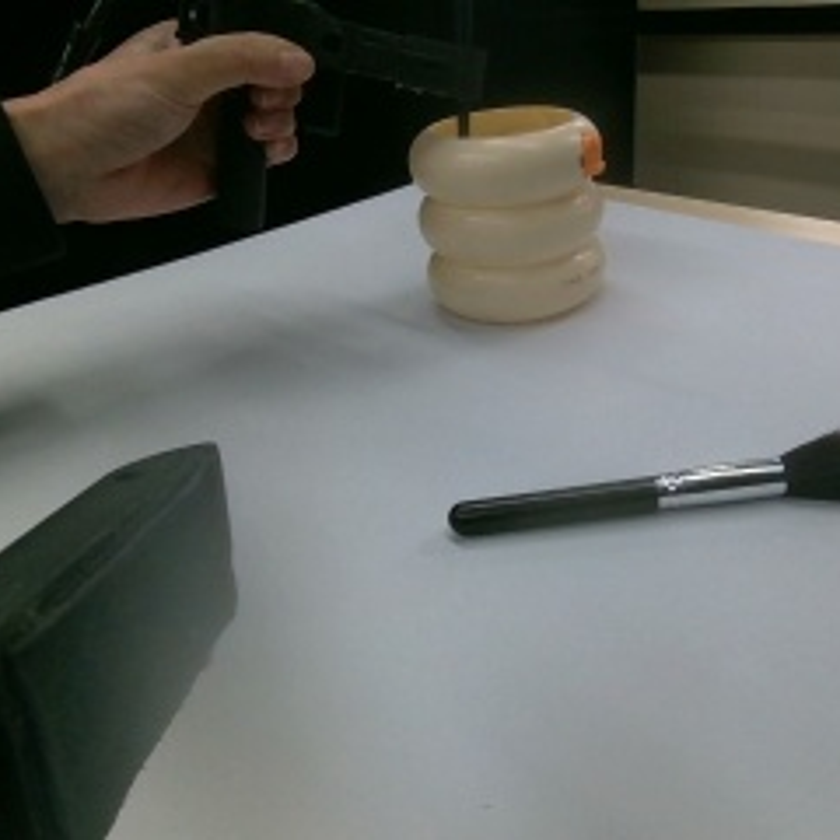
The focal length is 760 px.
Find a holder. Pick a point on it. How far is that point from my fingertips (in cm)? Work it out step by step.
Where the fingertips would meet: pixel (587, 464), depth ≈ 11.2 cm
Holder: pixel (512, 215), depth ≈ 38.2 cm
Ahead = object depth − fingertip depth = 38.2 − 11.2 = 27.0 cm
Right of the fingertips ≈ -1.6 cm
Down from the fingertips ≈ -10.9 cm
Distance = √(ahead² + right² + down²) = √(27.0² + (-1.6)² + (-10.9)²) = 29.2 cm
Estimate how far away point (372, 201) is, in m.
0.671
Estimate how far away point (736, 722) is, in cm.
19.6
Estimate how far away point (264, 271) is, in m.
0.539
